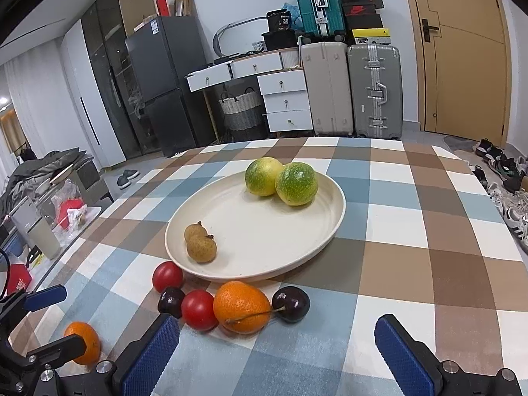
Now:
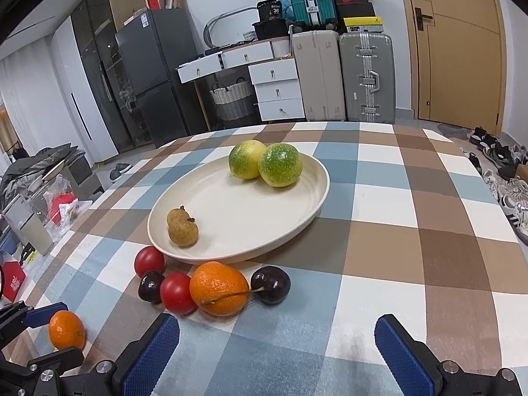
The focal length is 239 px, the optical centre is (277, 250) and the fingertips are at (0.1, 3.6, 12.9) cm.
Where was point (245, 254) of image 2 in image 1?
[266, 274]
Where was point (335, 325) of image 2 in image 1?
[352, 342]
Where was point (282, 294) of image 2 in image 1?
[302, 313]
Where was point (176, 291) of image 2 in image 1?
[197, 309]
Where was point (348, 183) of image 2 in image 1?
[362, 203]
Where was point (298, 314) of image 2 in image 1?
[317, 332]
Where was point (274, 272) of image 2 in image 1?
[295, 292]
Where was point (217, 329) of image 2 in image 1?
[238, 345]
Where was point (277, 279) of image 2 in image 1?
[297, 299]
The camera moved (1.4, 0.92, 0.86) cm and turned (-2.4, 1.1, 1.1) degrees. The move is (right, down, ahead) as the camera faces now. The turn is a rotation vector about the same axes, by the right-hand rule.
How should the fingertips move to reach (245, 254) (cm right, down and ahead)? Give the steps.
Match in image 1: (266, 274)
Lens distortion: small
Without the rotation = (266, 274) rotated by (2.4, -1.1, -1.1) degrees = (262, 264)
Parallax in x = 262 - 245 = 17 px
Pixels from centre = 262 - 277 = -15 px
Depth = (focal length * move right - pixels from centre * move ahead) / parallax = (239 * 1.4 - (-15) * 0.86) / 17 = (334.6 - (-12.9)) / 17 = 347.5 / 17 = 20.4 cm
Right of the camera = (x - centre x) * depth / focal length = (245 - 277) * 20.4 / 239 = -2.7 cm
Down from the camera = (y - centre y) * depth / focal length = (254 - 250) * 20.4 / 239 = 0.3 cm
Offset = (right, down, depth) - fingertips = (-2.7, 0.3, 20.4) - (0.1, 3.6, 12.9) = (-2.8, -3.3, 7.5) cm
Between the fingers? no
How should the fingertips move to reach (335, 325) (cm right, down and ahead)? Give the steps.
Match in image 1: (352, 342)
Lens distortion: too large to triangulate
Depth ~ 17.3 cm
Right of the camera ~ 4.5 cm
Down from the camera ~ 5.7 cm
Offset = (right, down, depth) - fingertips = (4.5, 5.7, 17.3) - (0.1, 3.6, 12.9) = (4.4, 2.1, 4.4) cm
Between the fingers? no
